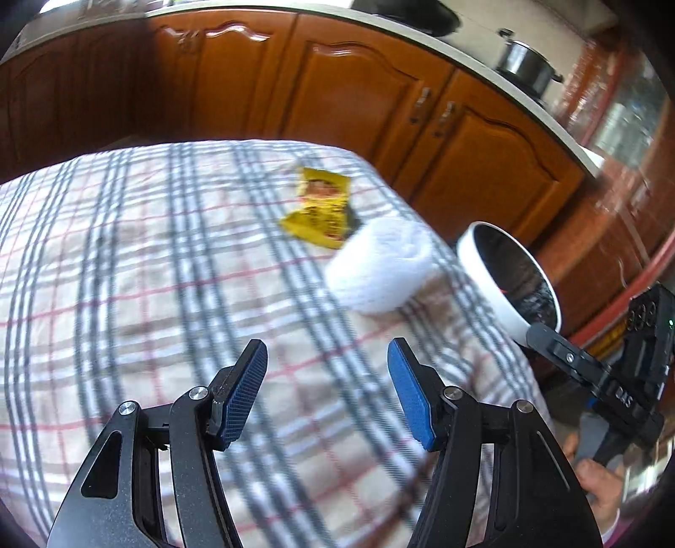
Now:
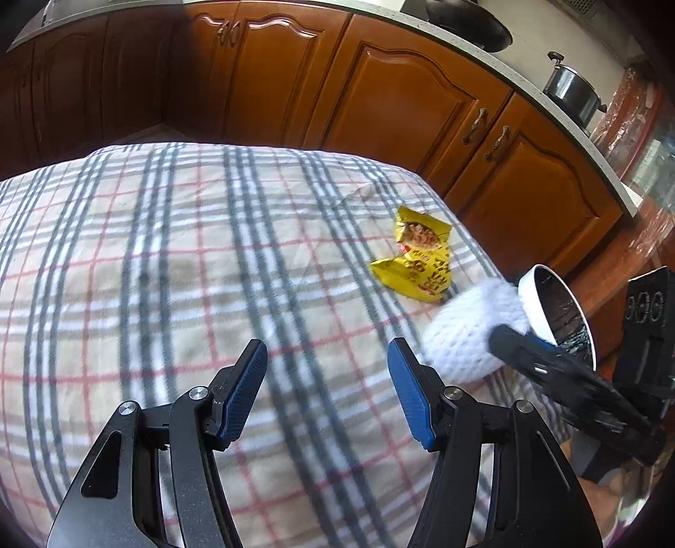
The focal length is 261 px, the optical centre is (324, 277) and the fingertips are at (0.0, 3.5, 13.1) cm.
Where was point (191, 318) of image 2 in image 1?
[131, 263]
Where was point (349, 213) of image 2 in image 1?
[270, 183]
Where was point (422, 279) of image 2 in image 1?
[323, 225]
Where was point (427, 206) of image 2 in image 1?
[351, 174]
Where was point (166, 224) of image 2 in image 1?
[120, 204]
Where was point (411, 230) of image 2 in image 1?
[314, 186]
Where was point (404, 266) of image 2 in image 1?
[304, 214]
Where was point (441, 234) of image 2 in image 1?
[341, 185]
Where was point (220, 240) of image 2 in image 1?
[159, 210]
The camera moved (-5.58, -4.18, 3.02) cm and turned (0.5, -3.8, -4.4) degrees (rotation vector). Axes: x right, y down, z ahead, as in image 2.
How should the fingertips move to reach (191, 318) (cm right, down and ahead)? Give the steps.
Same point in image 1: (131, 263)
Lens distortion: too large to triangulate
Estimated depth ≈ 13.2 cm
Right of the camera ≈ -7.5 cm
Down from the camera ≈ 2.3 cm
Offset = (right, down, depth) − fingertips = (-7.5, 2.3, 13.2) − (0.0, 3.5, 13.1) = (-7.5, -1.2, 0.1) cm
Between the fingers? no
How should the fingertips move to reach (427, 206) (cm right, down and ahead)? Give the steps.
Same point in image 1: (351, 174)
Lens distortion: too large to triangulate
Estimated depth ≈ 28.2 cm
Right of the camera ≈ 12.0 cm
Down from the camera ≈ -8.3 cm
Offset = (right, down, depth) − fingertips = (12.0, -8.3, 28.2) − (0.0, 3.5, 13.1) = (12.0, -11.8, 15.1) cm
Between the fingers? no
